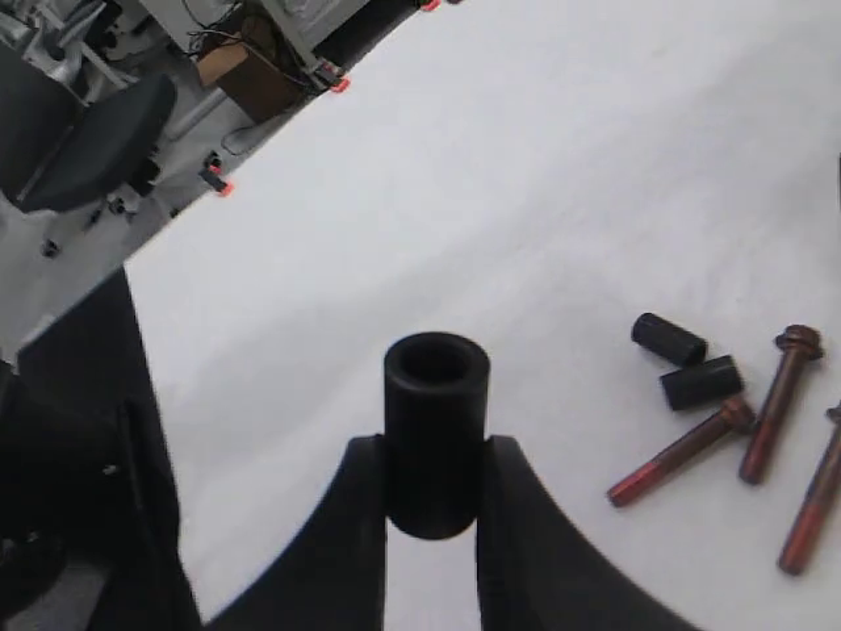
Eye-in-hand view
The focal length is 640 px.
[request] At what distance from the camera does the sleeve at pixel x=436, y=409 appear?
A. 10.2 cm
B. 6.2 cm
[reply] A. 10.2 cm
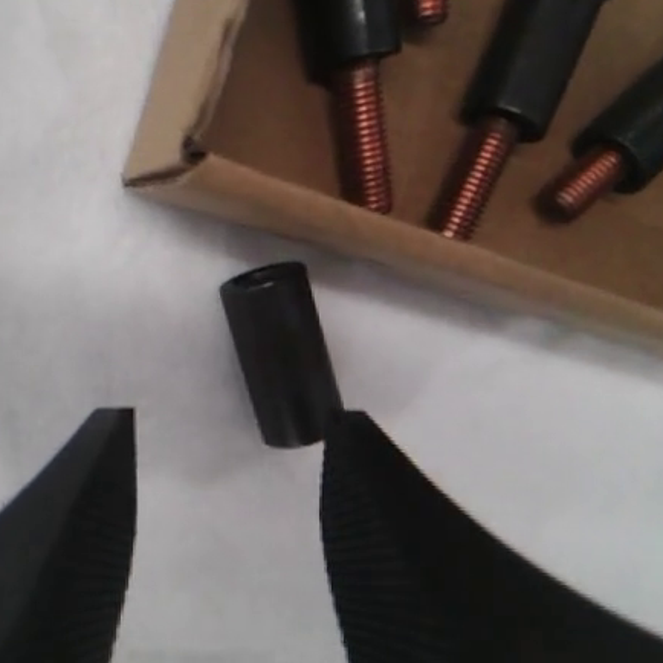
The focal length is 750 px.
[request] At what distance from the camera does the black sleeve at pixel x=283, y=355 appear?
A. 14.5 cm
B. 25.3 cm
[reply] A. 14.5 cm
